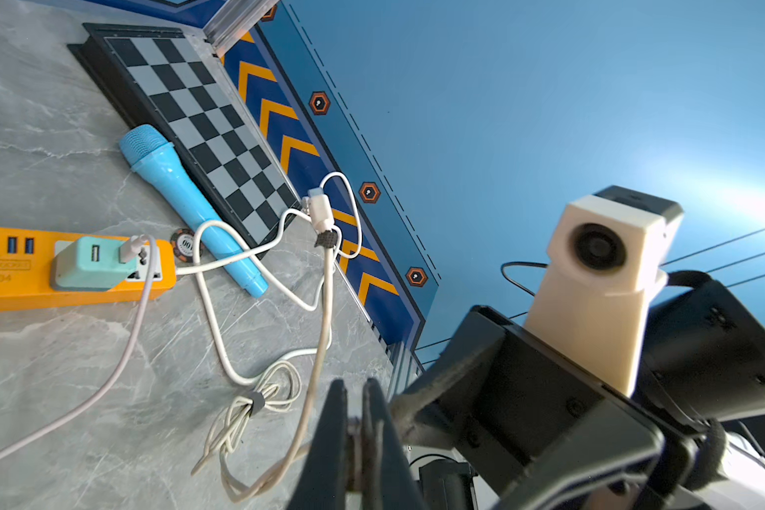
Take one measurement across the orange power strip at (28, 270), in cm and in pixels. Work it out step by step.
True size ≈ 5.5 cm
Edge pixels: (26, 230), (30, 308)
Size in pixels = √((30 − 26)² + (308 − 230)²) = 78 px
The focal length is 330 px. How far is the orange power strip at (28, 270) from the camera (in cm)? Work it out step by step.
Distance = focal length × true size ÷ size in pixels = 330 × 5.5 ÷ 78 = 23.3 cm
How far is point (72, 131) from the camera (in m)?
0.344
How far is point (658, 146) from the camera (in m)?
0.533
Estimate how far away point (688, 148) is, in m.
0.523
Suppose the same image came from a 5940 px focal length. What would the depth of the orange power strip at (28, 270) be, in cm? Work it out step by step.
Distance = focal length × true size ÷ size in pixels = 5940 × 5.5 ÷ 78 = 418.8 cm
